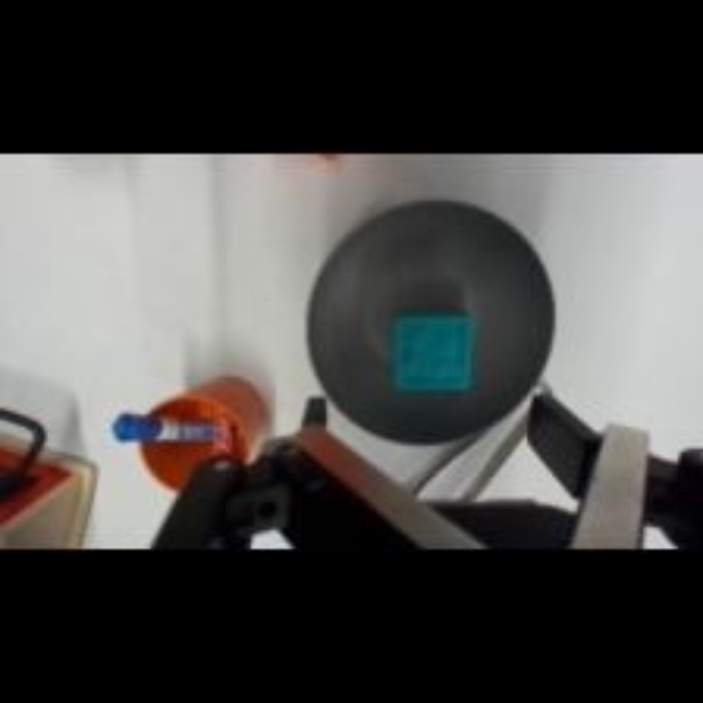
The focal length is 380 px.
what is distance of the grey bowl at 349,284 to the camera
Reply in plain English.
Around 301 mm.
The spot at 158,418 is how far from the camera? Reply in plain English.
That's 260 mm.
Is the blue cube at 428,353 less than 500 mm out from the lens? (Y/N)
Y
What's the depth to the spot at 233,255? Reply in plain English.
It's 314 mm away.
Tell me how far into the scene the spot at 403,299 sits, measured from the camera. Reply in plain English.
Depth: 314 mm.
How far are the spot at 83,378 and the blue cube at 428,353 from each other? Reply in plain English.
303 mm
